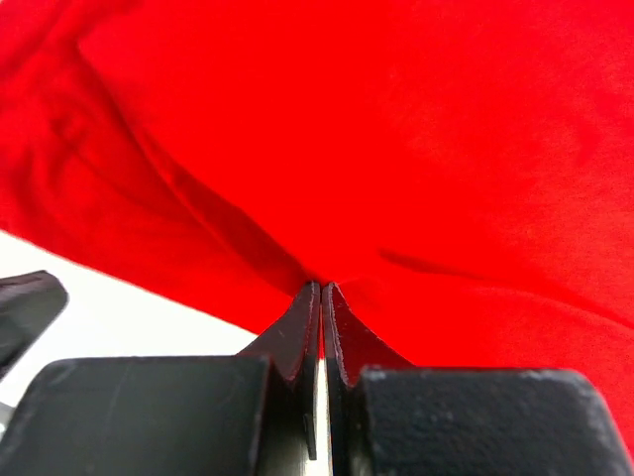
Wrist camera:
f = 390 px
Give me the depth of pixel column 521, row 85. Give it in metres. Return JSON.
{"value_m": 0.208}

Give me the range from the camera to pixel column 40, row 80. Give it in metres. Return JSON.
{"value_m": 0.173}

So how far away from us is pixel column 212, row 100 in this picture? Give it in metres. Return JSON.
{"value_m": 0.187}

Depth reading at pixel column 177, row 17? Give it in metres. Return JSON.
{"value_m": 0.172}

